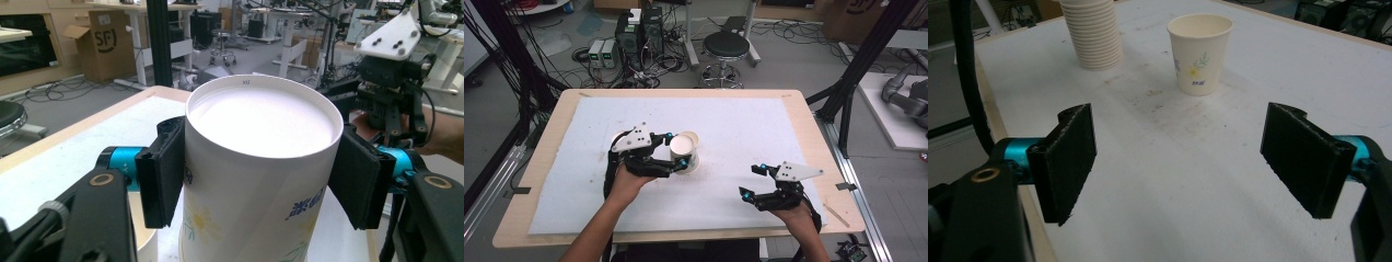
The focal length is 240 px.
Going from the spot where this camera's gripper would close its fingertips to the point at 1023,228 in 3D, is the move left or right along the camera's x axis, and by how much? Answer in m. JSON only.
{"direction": "left", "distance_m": 0.038}

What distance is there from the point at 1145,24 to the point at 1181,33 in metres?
0.232

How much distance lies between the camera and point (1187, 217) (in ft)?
0.622

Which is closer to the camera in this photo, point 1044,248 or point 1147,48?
point 1044,248

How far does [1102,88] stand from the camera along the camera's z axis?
0.330 m

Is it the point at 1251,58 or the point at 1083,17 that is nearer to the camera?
the point at 1083,17

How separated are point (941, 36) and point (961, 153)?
1687 mm

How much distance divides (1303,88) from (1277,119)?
247 millimetres

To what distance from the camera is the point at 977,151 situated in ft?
3.522

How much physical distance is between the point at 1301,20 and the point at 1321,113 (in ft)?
5.166

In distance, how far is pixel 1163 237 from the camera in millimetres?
180

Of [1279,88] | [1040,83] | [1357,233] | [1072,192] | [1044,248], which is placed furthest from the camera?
[1040,83]

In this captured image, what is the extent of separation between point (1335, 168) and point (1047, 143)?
8.9cm

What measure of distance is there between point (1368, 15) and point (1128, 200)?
1.855 m

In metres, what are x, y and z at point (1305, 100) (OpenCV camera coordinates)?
(0.174, -0.036, 0.283)

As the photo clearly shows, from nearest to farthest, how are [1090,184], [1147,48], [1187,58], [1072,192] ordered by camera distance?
[1072,192] < [1090,184] < [1187,58] < [1147,48]

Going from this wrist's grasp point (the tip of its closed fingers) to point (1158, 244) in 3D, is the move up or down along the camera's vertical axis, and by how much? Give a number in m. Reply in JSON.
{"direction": "down", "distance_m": 0.079}

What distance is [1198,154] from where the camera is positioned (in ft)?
0.773

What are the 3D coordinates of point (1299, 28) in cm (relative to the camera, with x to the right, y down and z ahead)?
(25.5, -18.6, 43.1)

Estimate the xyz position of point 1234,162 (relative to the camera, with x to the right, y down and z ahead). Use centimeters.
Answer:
(7.1, 3.0, 22.6)

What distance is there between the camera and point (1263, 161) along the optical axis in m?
0.225

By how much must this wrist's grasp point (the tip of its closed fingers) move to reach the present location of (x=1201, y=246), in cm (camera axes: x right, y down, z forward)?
(2.2, 7.9, 6.1)

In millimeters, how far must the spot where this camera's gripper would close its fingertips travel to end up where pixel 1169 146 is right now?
134

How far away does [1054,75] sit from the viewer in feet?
1.203

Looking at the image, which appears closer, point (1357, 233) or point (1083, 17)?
point (1357, 233)

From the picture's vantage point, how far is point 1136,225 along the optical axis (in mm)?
188

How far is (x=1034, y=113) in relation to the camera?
0.300m
